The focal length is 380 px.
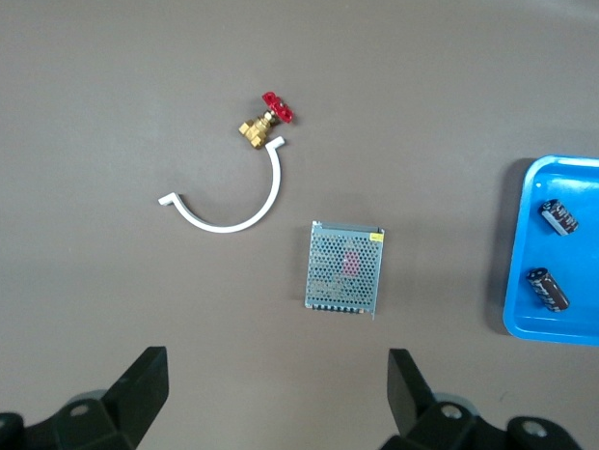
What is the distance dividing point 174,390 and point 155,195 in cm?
30.8

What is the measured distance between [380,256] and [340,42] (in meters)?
0.305

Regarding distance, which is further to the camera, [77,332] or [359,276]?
[77,332]

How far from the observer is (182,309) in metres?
0.573

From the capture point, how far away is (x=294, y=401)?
0.584 meters

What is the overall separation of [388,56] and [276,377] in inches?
19.87

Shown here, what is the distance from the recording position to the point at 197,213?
557 millimetres

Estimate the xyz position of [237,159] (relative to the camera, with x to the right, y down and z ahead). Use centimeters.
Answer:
(-9.0, -9.5, 54.7)

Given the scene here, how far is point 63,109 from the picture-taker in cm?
54.5

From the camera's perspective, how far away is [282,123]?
1.770 feet

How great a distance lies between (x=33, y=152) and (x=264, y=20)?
1.284 feet

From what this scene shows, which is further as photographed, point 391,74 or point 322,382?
point 322,382

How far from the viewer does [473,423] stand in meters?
0.099

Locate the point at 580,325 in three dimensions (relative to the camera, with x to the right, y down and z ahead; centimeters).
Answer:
(41.9, 15.1, 55.0)

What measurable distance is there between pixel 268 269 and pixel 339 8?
387 mm

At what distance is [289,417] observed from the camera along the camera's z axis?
587mm

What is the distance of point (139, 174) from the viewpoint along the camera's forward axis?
1.813ft

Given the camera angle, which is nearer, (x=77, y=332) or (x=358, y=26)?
(x=358, y=26)

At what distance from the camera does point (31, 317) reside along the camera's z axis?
1.904ft

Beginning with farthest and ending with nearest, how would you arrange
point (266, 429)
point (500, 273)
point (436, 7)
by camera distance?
point (266, 429) → point (500, 273) → point (436, 7)

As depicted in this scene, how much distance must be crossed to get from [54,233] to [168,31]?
1.130 ft

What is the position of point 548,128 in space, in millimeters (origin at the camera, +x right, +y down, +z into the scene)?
(357, -138, 530)

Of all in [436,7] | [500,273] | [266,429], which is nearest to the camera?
[436,7]
